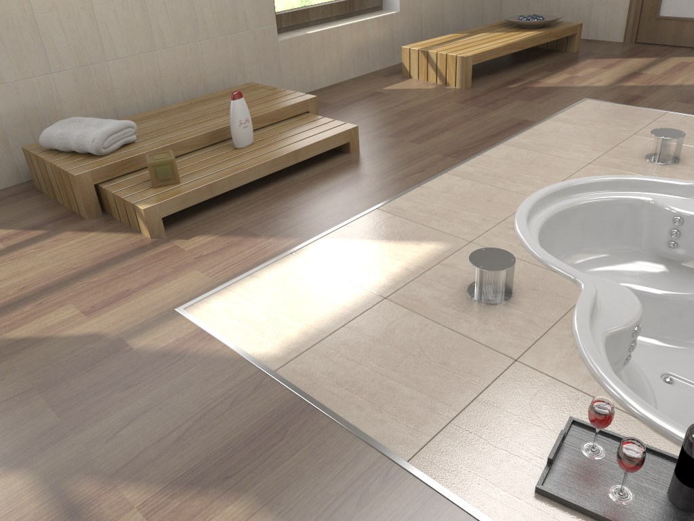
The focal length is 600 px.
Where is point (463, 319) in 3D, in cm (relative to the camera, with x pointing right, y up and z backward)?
(37, -19, -191)

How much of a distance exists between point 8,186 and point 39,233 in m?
0.69

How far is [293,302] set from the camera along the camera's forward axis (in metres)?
2.05

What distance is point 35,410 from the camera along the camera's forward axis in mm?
1672

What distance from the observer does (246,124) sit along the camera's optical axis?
2982 mm

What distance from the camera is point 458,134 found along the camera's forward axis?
340 centimetres

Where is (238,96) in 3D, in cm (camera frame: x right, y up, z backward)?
(-52, 79, -291)

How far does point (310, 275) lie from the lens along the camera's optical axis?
7.21 ft

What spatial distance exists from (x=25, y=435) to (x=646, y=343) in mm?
2486

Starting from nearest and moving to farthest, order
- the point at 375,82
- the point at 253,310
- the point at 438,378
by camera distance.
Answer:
the point at 438,378, the point at 253,310, the point at 375,82

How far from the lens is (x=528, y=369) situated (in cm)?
169

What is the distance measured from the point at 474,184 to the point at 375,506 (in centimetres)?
179

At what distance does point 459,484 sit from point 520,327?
2.08 ft

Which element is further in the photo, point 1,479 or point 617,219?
point 617,219

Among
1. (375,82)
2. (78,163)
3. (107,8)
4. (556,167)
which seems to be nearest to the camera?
(78,163)

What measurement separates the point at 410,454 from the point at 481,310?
64cm

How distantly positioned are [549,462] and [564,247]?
5.23 feet

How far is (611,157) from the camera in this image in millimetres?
2983

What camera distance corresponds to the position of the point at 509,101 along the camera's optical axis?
389cm

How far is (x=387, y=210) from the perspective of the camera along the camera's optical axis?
2.62 metres

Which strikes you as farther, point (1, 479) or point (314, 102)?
point (314, 102)

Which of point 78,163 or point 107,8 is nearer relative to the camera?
point 78,163

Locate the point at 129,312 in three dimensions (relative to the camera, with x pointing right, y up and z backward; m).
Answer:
(-0.75, -0.18, -2.06)
